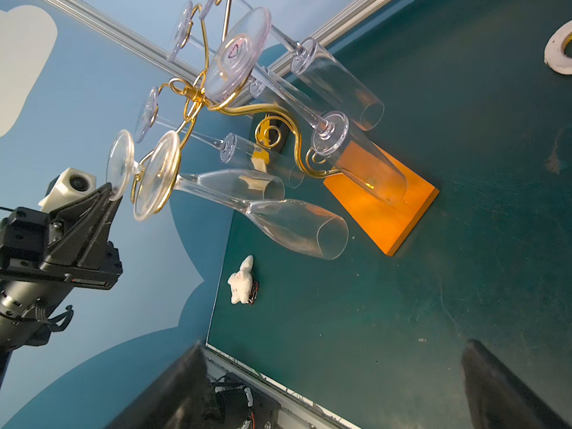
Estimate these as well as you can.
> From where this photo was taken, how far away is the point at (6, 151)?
Roughly 69.3 cm
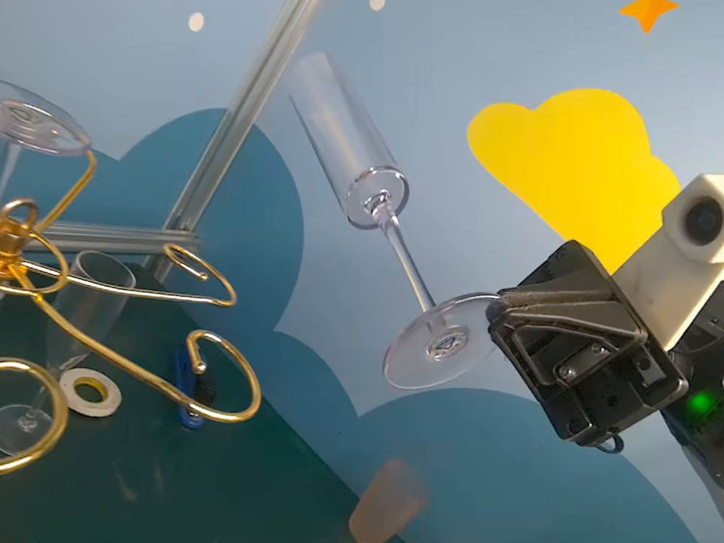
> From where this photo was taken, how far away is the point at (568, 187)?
Roughly 73.1 cm
